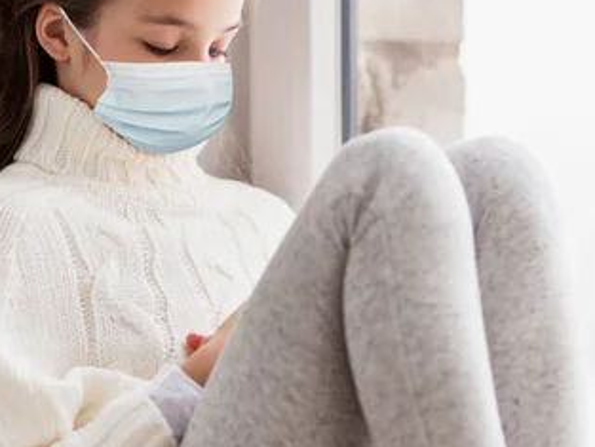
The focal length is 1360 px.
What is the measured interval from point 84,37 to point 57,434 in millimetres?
462

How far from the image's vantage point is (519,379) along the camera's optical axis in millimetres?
1080

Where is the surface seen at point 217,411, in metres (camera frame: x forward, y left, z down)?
(1.09, 0.06, 0.15)

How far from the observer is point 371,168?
3.44 feet

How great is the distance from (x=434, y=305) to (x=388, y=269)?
43 millimetres

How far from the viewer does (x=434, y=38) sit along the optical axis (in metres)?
1.70

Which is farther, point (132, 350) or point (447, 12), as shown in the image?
point (447, 12)

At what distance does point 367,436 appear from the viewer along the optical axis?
1.10 m

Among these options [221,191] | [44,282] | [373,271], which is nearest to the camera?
[373,271]

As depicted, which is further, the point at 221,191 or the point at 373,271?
the point at 221,191

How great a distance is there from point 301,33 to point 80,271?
56 cm

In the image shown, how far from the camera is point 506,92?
5.40 feet

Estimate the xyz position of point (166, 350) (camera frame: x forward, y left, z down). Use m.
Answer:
(1.33, 0.13, 0.12)

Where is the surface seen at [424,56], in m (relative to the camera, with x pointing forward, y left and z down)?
(1.71, -0.16, -0.21)

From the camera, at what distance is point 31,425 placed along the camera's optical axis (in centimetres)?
117

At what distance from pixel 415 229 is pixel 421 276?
0.04 metres

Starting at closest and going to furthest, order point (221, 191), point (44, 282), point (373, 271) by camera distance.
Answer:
point (373, 271)
point (44, 282)
point (221, 191)

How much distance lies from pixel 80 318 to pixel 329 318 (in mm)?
341

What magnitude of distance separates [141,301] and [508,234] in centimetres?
40

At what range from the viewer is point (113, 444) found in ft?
3.77

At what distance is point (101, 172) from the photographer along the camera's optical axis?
1.43 metres

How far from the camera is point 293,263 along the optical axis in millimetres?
1049

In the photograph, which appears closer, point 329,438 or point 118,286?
point 329,438
